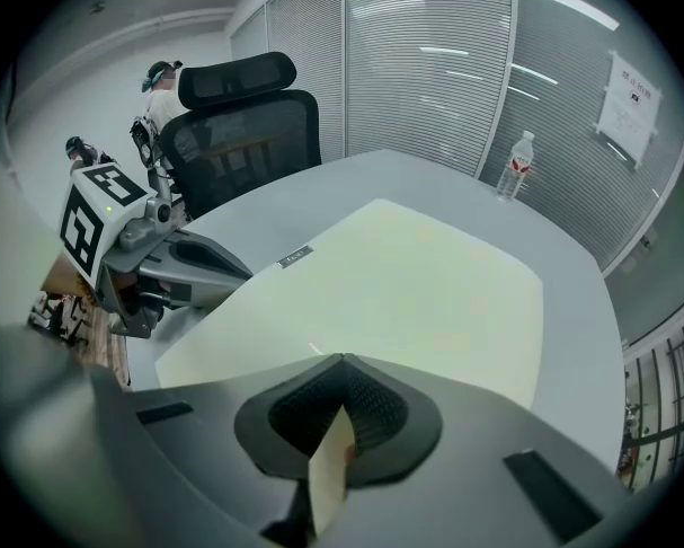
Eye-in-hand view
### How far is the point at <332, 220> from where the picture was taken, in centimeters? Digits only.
28.8

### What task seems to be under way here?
A gripper seems to be handling a thin, pale piece of material over a table.

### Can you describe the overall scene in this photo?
A fisheye view shows a light table with a pale mat on it, in a room with a louvred or striped partition behind. A gripper fills the bottom of the view, and another device bearing black-and-white square markers is at the left. A mesh-backed office chair, a clear bottle and people in the background can also be seen.

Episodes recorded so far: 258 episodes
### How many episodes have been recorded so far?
So far, 258 episodes have been recorded.

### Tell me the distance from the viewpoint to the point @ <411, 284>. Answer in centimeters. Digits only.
15.2

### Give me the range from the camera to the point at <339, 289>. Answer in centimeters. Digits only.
15.1

